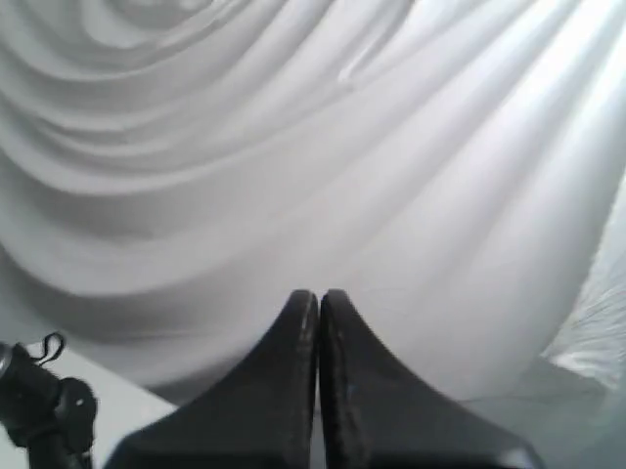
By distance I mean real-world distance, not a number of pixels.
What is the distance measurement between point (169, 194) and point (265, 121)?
259 mm

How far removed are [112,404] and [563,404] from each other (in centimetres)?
80.4

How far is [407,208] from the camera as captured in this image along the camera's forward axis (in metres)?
0.907

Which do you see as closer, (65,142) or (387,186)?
(387,186)

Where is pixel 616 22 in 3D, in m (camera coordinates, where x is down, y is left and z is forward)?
(-0.299, -0.484, 0.770)

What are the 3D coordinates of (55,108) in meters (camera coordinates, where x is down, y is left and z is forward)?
(-0.228, 0.575, 1.090)

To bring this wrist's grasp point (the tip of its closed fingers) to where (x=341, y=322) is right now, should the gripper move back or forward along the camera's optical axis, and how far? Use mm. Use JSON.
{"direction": "back", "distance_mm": 23}

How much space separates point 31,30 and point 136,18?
268 mm

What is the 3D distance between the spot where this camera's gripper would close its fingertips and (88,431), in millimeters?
499

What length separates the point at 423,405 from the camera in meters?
0.067

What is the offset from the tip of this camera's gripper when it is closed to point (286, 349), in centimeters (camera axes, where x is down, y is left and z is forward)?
(-0.9, 0.6, -3.4)

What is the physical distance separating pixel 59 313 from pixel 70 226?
203 millimetres

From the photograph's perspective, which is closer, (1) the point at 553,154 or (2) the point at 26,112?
(1) the point at 553,154

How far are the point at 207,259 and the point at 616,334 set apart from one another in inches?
29.02

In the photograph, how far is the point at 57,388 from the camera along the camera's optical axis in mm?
499

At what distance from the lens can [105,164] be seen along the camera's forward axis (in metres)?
1.070

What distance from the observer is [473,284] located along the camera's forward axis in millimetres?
888

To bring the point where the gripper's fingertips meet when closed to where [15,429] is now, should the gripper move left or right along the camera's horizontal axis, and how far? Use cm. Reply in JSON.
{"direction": "left", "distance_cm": 30.2}

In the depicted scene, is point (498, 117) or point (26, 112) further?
point (26, 112)

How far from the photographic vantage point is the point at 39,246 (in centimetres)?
112.3

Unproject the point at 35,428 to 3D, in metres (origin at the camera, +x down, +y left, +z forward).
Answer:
(0.218, 0.276, 0.486)

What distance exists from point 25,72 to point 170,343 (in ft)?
2.259

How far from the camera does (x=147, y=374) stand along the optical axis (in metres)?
1.081

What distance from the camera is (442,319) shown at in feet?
3.008

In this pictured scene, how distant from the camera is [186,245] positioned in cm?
102.9
